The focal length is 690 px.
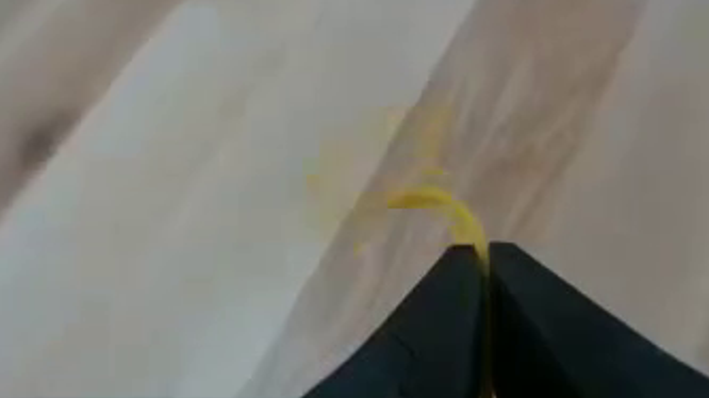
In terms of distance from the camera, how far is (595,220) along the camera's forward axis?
0.168 meters

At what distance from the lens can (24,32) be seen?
0.764ft

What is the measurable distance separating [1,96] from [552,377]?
0.205 m

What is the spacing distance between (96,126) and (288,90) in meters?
0.058

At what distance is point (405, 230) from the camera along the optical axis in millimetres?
177

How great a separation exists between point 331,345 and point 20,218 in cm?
9.7

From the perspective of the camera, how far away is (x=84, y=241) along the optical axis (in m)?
0.194

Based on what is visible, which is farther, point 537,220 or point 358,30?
point 358,30

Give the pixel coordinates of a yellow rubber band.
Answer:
(469,226)

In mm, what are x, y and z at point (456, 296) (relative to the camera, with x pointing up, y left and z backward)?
(-12, -13, -85)

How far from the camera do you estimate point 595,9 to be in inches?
7.71

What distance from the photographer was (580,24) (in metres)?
0.194

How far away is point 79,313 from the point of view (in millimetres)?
185

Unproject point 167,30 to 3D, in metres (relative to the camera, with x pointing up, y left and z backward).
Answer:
(0.053, 0.059, -0.222)

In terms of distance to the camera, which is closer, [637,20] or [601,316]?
[601,316]

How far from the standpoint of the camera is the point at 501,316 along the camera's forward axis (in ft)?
0.289

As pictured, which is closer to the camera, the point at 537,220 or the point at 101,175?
the point at 537,220

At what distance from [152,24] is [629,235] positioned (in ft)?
0.520
